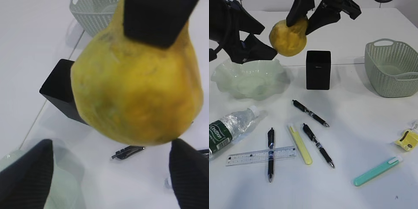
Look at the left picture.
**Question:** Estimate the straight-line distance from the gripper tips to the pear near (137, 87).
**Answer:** Looks like 5.3 cm.

